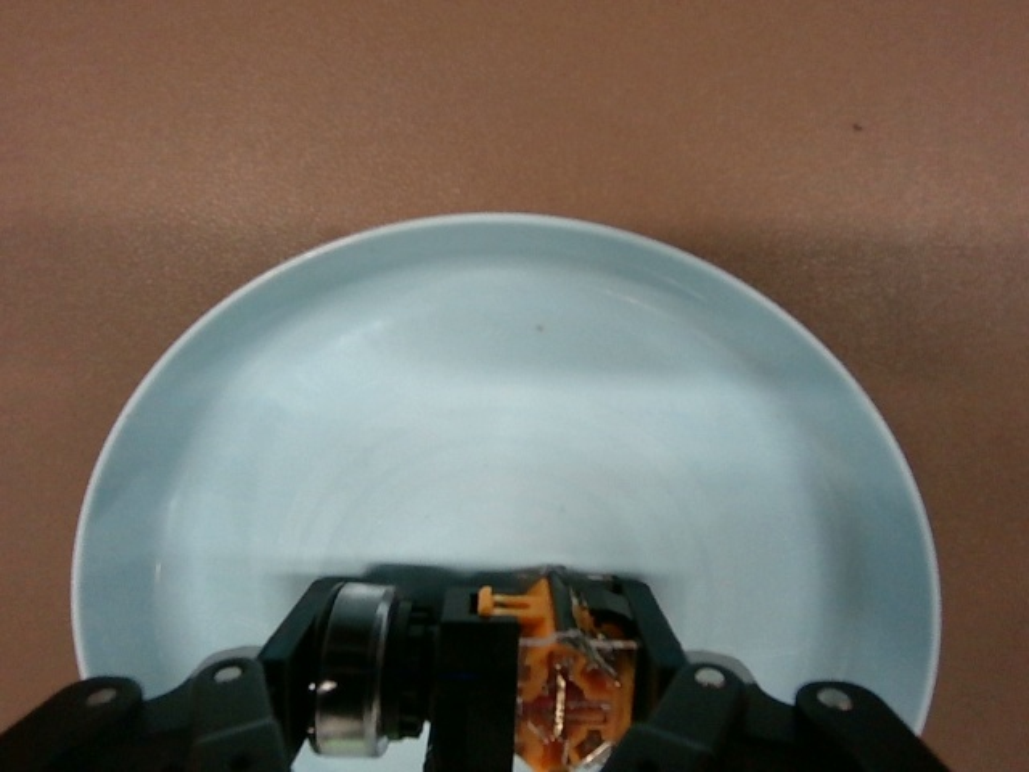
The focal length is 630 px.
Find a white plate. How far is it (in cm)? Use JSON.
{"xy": [473, 390], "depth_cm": 14.1}
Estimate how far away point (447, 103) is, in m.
0.13
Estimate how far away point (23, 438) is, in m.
0.15
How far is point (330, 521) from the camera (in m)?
0.15
